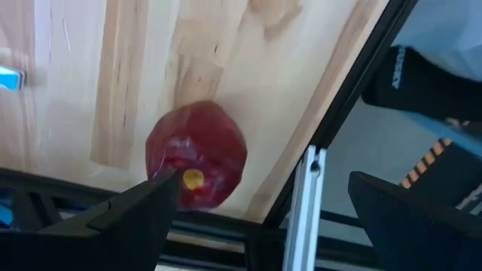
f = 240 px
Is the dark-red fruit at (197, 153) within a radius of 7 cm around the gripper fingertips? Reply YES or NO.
YES
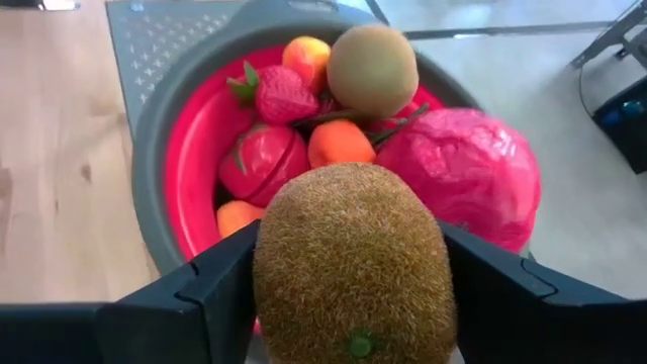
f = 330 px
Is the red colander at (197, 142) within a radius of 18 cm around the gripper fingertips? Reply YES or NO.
YES
